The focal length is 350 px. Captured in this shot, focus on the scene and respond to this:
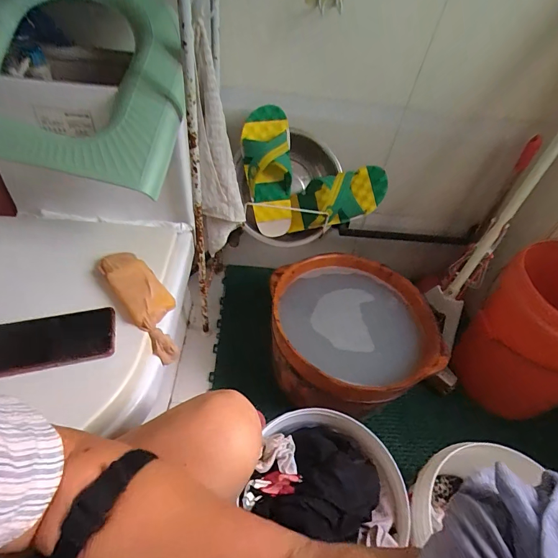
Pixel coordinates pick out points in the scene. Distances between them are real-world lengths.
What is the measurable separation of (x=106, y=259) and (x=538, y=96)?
0.906m

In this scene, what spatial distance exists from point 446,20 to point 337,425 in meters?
0.754

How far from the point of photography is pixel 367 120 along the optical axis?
82.0 centimetres

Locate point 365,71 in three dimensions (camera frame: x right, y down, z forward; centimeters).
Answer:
(17.7, -42.7, 72.7)

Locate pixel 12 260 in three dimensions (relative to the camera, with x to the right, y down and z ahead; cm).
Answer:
(-43.1, -3.0, 57.2)

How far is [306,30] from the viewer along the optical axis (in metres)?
0.620

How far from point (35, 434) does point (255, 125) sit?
66.6cm

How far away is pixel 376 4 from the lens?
1.982 feet

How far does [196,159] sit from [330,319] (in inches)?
18.13

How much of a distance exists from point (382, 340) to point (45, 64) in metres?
0.826

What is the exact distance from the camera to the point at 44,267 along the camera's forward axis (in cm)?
55.6

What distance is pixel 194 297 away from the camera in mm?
1085

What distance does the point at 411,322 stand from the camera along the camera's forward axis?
784 mm

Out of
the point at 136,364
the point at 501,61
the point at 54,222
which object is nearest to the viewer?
the point at 136,364

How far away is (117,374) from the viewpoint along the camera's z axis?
453 millimetres

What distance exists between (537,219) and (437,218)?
238 millimetres

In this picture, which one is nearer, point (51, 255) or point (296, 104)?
point (51, 255)

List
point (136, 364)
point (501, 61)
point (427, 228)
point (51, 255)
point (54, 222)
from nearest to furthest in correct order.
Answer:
1. point (136, 364)
2. point (51, 255)
3. point (54, 222)
4. point (501, 61)
5. point (427, 228)

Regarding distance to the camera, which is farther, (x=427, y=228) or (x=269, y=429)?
(x=427, y=228)

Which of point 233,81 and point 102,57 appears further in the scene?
point 233,81

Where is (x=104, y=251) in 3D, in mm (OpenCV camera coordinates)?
(-290, -46, 587)

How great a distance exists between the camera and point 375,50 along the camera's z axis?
0.692 m

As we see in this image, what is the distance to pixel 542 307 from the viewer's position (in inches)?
26.88
